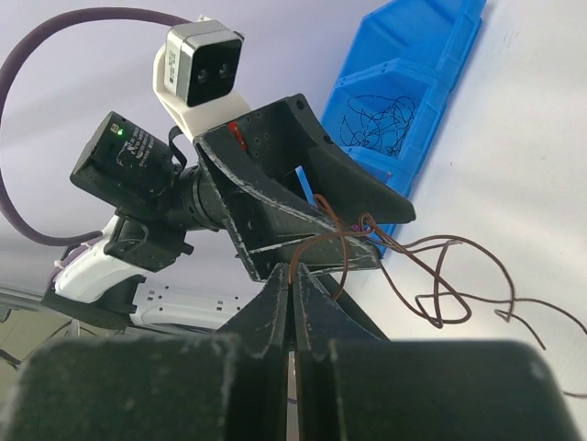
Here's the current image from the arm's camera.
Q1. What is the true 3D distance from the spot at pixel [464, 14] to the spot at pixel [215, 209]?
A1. Measured in 3D, the distance from the spot at pixel [464, 14] to the spot at pixel [215, 209] is 531 mm.

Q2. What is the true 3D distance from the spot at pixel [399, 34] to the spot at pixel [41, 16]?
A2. Measured in 3D, the distance from the spot at pixel [399, 34] to the spot at pixel [41, 16] is 660 mm.

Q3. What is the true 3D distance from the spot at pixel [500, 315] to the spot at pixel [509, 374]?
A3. Measured in 3D, the distance from the spot at pixel [500, 315] to the spot at pixel [509, 374] is 430 mm.

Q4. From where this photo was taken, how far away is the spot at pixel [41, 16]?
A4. The image puts the spot at pixel [41, 16] at a depth of 616 mm.

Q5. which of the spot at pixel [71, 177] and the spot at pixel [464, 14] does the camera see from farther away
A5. Of the spot at pixel [71, 177] and the spot at pixel [464, 14], the camera is farther from the spot at pixel [464, 14].

